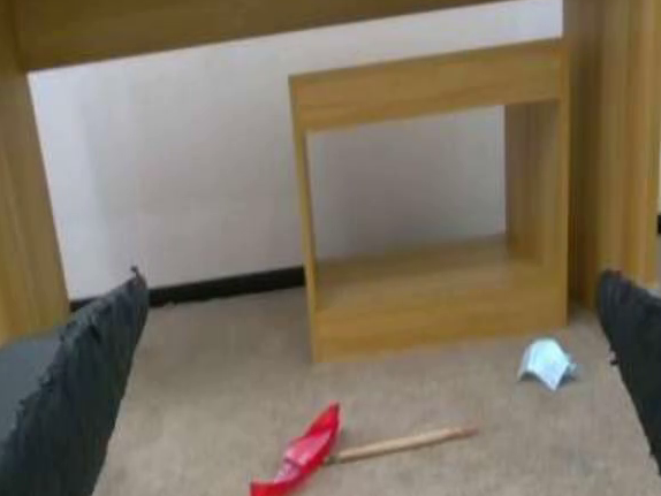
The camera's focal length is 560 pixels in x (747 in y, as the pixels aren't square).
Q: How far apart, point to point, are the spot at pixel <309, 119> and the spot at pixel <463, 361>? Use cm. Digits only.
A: 51.0
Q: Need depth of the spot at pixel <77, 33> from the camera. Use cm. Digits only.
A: 132.9
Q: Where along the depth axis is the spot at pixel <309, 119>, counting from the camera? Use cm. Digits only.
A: 118.2
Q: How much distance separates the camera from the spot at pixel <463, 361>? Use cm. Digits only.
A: 117.8
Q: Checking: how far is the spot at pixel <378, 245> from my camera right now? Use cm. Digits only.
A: 171.1
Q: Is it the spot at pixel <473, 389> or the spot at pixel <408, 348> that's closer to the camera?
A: spot at pixel <473, 389>
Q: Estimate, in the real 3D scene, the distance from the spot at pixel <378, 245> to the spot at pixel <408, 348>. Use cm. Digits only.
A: 48.5
